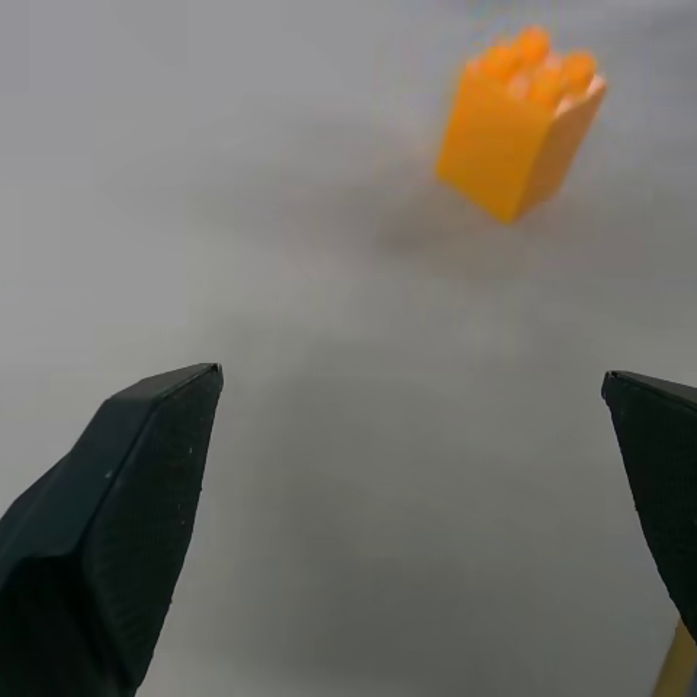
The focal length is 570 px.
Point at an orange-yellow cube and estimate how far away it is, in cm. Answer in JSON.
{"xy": [526, 105], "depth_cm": 15.8}
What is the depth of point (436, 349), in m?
0.140
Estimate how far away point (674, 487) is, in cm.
8.0
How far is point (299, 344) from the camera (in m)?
0.138
